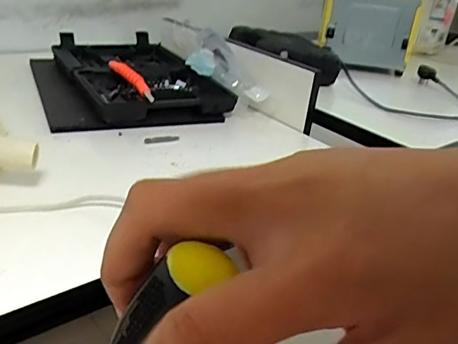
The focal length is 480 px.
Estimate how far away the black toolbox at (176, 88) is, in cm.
81.5
